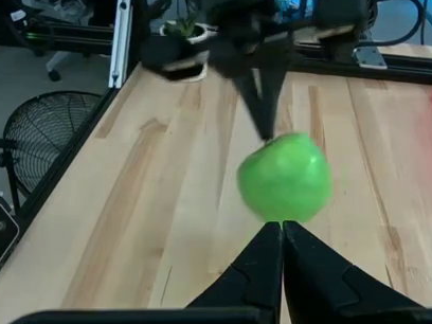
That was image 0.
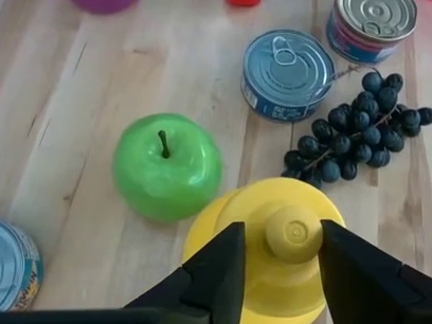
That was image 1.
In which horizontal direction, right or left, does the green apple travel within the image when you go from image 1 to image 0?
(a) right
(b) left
(a)
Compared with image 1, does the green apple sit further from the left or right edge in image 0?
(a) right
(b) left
(b)
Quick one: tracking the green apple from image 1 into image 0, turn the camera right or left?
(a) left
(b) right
(b)
